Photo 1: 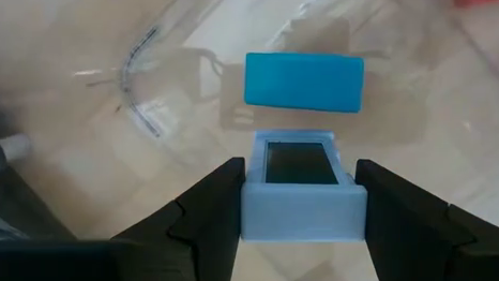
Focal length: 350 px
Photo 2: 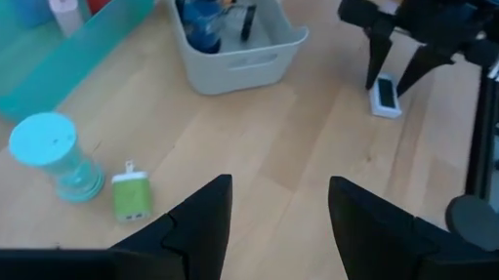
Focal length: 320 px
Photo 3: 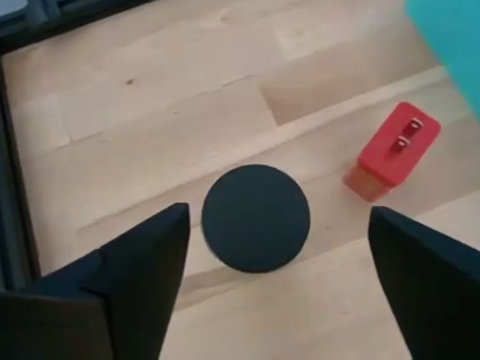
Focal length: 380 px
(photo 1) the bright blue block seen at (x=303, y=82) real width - 0.016 meters.
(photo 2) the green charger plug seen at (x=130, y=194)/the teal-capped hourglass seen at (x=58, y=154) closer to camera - The teal-capped hourglass.
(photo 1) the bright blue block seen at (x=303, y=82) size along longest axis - 0.035 meters.
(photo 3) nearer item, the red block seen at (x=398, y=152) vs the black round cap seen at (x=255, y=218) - The black round cap.
